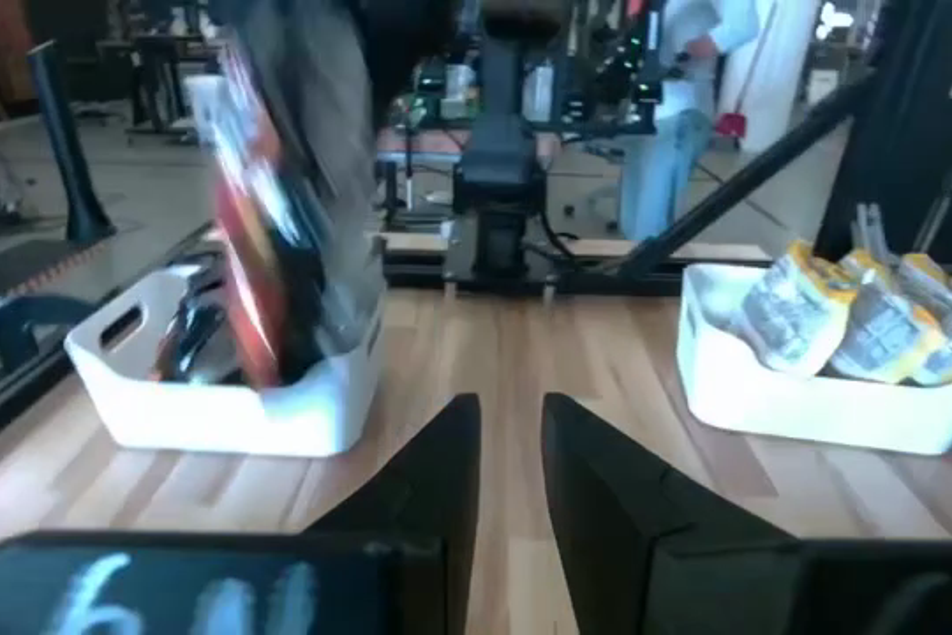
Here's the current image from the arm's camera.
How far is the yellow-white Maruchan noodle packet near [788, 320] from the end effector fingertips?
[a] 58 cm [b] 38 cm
[b] 38 cm
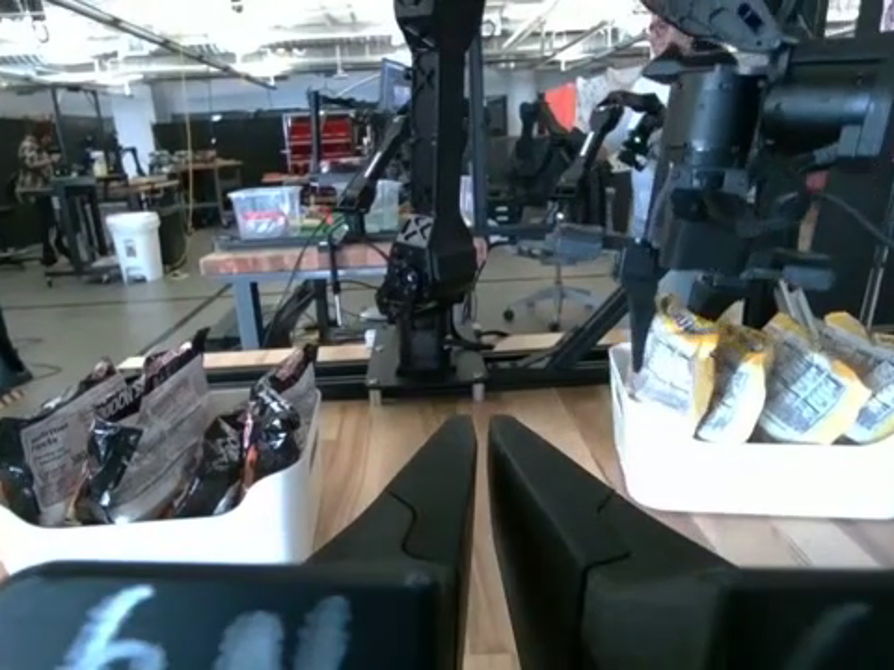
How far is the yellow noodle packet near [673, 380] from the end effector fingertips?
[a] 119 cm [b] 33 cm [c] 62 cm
[b] 33 cm
